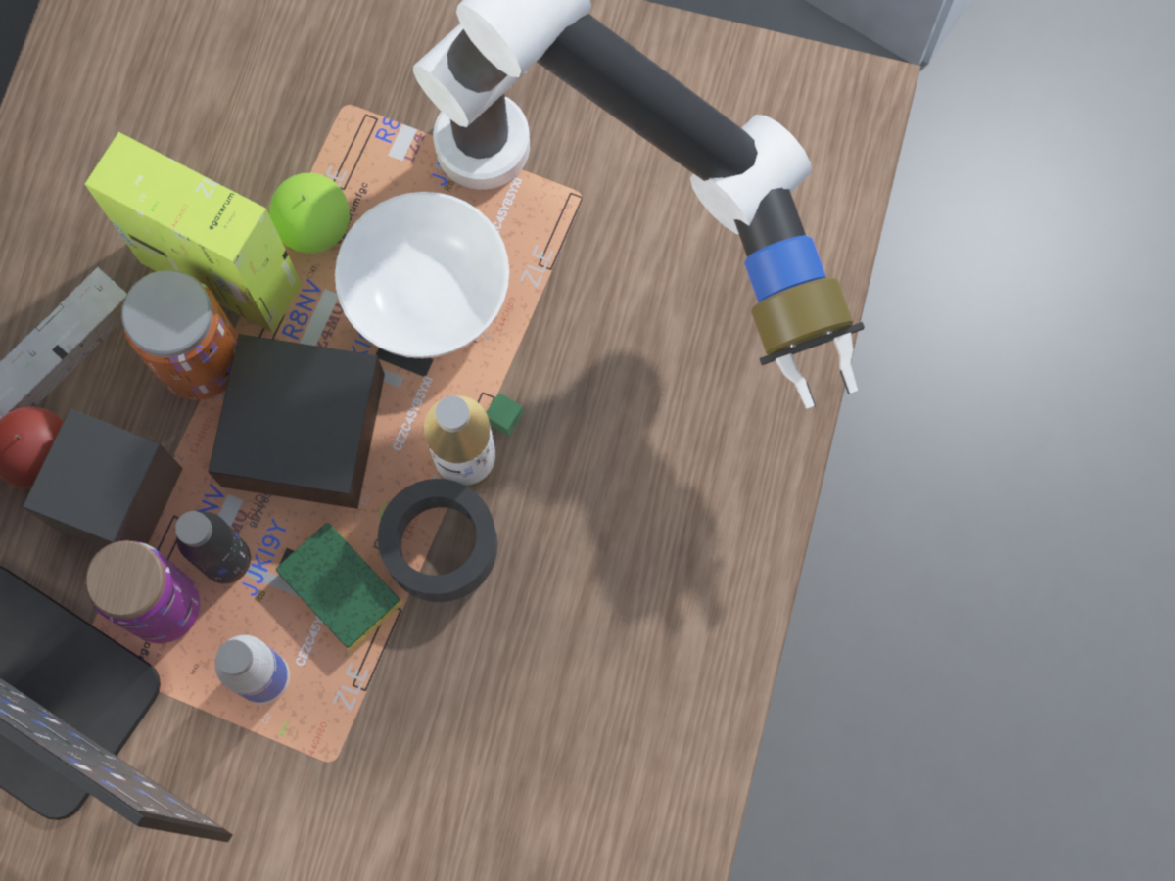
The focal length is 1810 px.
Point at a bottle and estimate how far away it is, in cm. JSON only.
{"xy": [212, 546], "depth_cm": 163.2}
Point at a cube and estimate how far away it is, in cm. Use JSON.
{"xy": [504, 414], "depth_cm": 176.0}
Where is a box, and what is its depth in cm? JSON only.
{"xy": [196, 230], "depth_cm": 161.7}
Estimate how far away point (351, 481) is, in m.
1.70
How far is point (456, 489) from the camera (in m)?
1.72
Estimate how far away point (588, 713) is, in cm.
171.5
